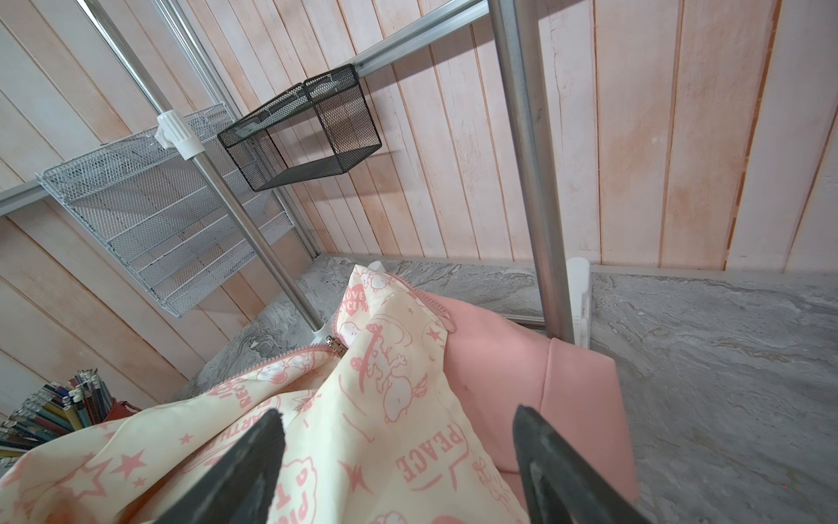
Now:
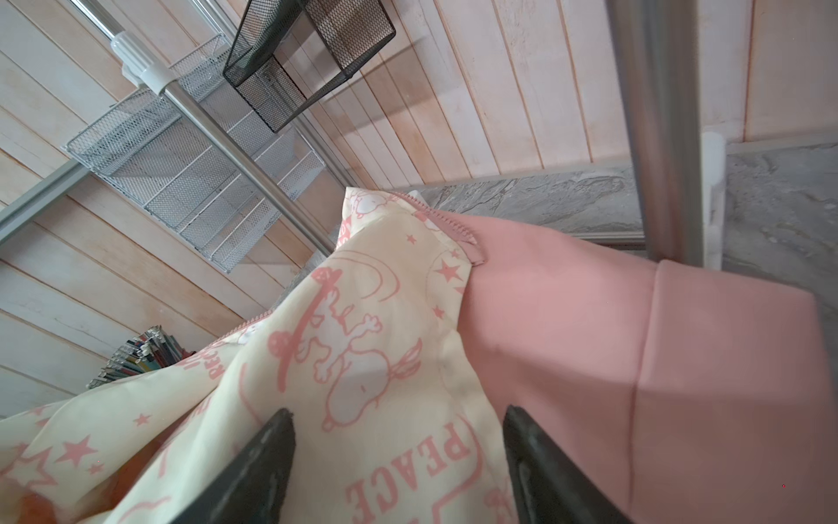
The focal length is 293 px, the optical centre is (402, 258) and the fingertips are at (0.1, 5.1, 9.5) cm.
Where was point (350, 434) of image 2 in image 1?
[395, 427]
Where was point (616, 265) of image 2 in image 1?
[530, 338]
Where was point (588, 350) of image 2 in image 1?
[518, 388]
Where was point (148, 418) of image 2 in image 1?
[190, 438]
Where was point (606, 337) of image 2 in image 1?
[527, 380]
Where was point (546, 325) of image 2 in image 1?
[496, 373]
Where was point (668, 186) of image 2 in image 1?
[554, 292]
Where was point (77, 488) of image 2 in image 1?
[120, 501]
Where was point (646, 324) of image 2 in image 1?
[546, 373]
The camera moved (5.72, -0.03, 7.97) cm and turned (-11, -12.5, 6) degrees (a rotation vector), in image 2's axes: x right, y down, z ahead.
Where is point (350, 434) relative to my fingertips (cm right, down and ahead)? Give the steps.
Match in image 1: (395, 427)
Lens distortion: small
With the camera's turn undone = (395, 427) rotated by (11, 12.5, -6) degrees = (472, 358)
Disparity in x = 472 - 350 = 122 px
Pixels from centre = 472 - 402 = 70 px
Depth = (focal length · move right - pixels from centre · move ahead) / disparity = (293 · 5.72 - 70 · 7.97) / 122 = (1675.96 - 557.9) / 122 = 1118.06 / 122 = 9.2 cm
Right of the camera ≈ -1.6 cm
Down from the camera ≈ 5.1 cm
Offset = (right, down, depth) - fingertips = (-1.6, 5.1, 9.2) - (0.1, 5.1, 9.5) = (-1.7, 0.0, -0.3) cm
If I closed now, would that point be between the fingertips? yes
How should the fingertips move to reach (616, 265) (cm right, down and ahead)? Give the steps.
Match in image 1: (530, 338)
Lens distortion: small
With the camera's turn undone = (530, 338) rotated by (11, 12.5, -6) degrees = (616, 268)
Disparity in y = 268 - 265 = 3 px, too small to triangulate
Depth by eye ≈ 13.4 cm
Right of the camera = (x - centre x) · depth / focal length = (616 - 402) · 13.4 / 293 = 9.8 cm
Down from the camera = (y - centre y) · depth / focal length = (265 - 258) · 13.4 / 293 = 0.3 cm
Offset = (right, down, depth) - fingertips = (9.8, 0.3, 13.4) - (0.1, 5.1, 9.5) = (9.7, -4.8, 3.9) cm
If I closed now, would that point be between the fingertips? no
